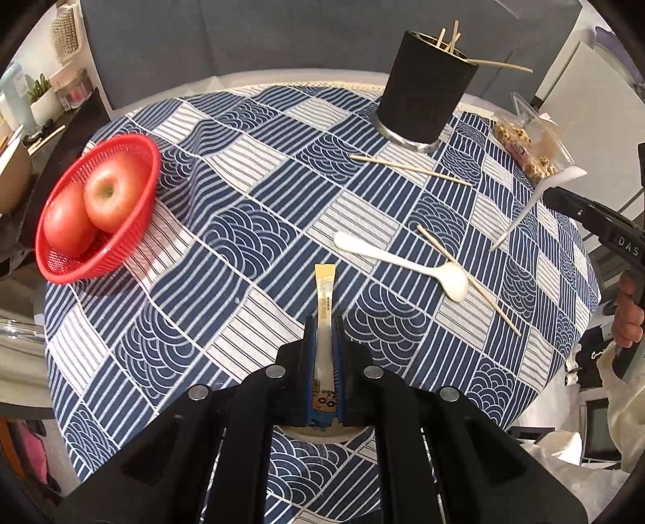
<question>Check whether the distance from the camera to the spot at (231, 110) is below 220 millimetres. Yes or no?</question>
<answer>No</answer>
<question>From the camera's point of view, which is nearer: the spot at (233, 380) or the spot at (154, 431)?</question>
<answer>spot at (154, 431)</answer>
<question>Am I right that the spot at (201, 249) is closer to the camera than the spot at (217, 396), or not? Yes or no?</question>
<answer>No</answer>
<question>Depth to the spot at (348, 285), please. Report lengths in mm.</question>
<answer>219</answer>
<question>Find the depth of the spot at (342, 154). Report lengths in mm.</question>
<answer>286</answer>
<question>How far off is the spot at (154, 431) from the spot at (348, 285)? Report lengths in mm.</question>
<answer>191</answer>
